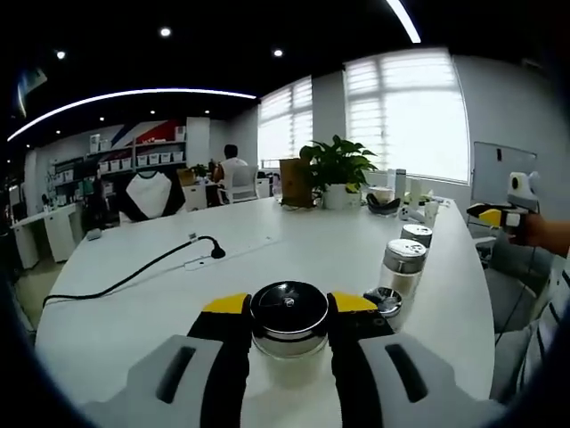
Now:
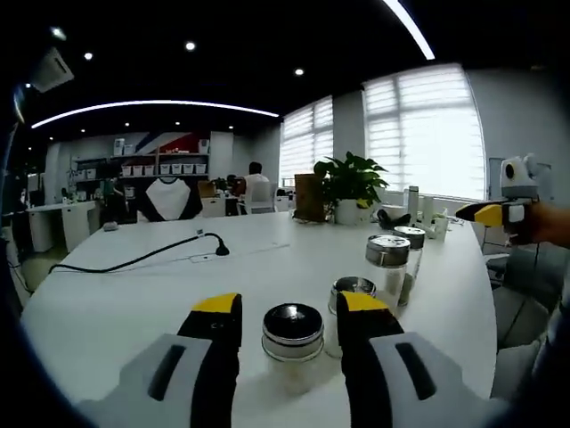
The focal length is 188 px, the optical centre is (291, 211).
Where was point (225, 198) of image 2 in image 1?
[205, 185]
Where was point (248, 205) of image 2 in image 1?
[228, 191]
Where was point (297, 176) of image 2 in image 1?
[281, 162]
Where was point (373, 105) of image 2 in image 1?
[354, 85]
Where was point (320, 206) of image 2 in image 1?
[308, 192]
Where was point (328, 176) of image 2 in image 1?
[314, 160]
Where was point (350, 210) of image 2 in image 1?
[339, 195]
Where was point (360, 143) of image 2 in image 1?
[340, 123]
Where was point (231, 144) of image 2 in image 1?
[207, 129]
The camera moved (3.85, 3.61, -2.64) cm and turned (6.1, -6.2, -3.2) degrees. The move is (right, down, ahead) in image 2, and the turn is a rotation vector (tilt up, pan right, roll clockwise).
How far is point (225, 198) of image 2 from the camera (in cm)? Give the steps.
Same point in image 1: (205, 185)
Lens distortion: too large to triangulate
Depth: about 280.0 cm
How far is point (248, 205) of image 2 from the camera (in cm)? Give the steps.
Same point in image 1: (228, 191)
Lens distortion: small
Corrected for the turn = (228, 191) rotated by (-6.1, 6.2, 3.2) degrees = (251, 209)
Shift in y = 209 - 205 = 4 px, too small to triangulate
Depth: about 265.9 cm
